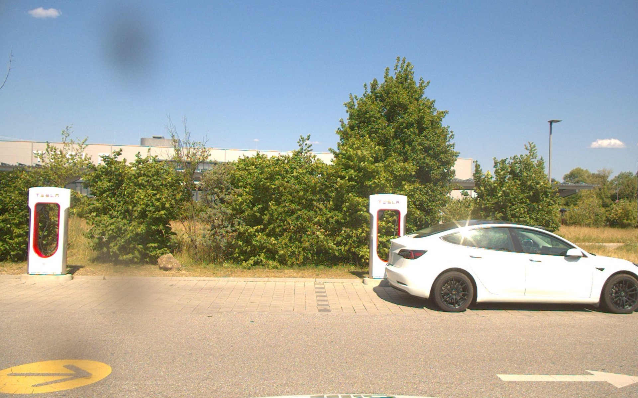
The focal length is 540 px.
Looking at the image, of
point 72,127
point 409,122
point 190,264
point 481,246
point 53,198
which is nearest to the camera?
point 481,246

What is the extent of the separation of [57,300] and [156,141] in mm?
72150

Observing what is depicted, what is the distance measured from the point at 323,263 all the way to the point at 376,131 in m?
4.51

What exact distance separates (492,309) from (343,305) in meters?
2.58

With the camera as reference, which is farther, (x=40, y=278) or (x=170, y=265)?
(x=170, y=265)

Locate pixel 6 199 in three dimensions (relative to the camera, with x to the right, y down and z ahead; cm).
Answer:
(-770, 9, 1299)

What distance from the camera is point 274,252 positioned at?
45.8 ft

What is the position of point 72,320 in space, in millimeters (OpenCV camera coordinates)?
(-3486, 1649, 7431)

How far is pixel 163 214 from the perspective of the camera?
514 inches

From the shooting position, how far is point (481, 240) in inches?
348

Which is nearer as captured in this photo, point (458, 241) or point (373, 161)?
point (458, 241)

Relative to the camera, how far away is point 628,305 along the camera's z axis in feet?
29.5

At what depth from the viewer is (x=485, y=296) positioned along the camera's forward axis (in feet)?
29.1

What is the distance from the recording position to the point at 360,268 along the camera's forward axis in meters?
13.3

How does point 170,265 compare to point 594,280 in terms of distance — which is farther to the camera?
point 170,265

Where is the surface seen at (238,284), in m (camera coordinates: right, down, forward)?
(-1.72, 1.70, 10.82)

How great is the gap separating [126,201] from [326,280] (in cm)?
600

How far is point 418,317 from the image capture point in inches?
326

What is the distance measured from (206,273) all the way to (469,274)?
595 cm

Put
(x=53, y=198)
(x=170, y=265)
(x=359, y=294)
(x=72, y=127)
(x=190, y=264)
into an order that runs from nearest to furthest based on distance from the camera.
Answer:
(x=359, y=294), (x=53, y=198), (x=170, y=265), (x=190, y=264), (x=72, y=127)

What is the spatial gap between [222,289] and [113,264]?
14.6 ft

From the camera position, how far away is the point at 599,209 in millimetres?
35657

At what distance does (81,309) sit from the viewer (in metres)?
8.36
